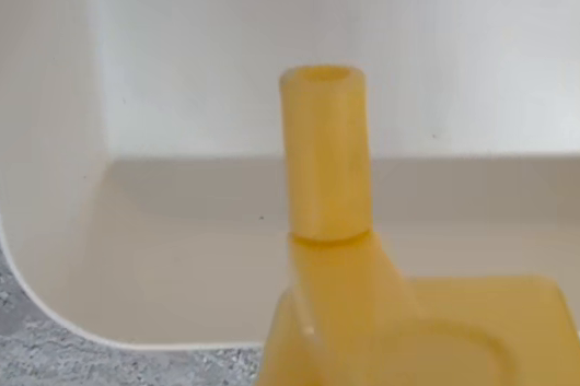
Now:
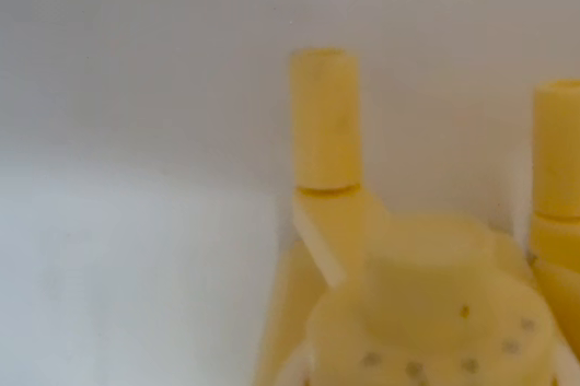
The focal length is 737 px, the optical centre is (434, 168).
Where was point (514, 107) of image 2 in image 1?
out of view
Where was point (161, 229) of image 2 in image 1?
out of view
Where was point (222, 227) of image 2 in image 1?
out of view
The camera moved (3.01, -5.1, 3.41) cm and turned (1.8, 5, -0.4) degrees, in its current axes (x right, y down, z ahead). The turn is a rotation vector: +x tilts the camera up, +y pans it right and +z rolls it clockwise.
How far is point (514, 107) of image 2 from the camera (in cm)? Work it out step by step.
Match in image 1: out of view, so can't triangulate
Estimated depth ≈ 13.7 cm
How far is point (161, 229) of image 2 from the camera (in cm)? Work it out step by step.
Match in image 1: out of view, so can't triangulate
Estimated depth ≈ 13.7 cm
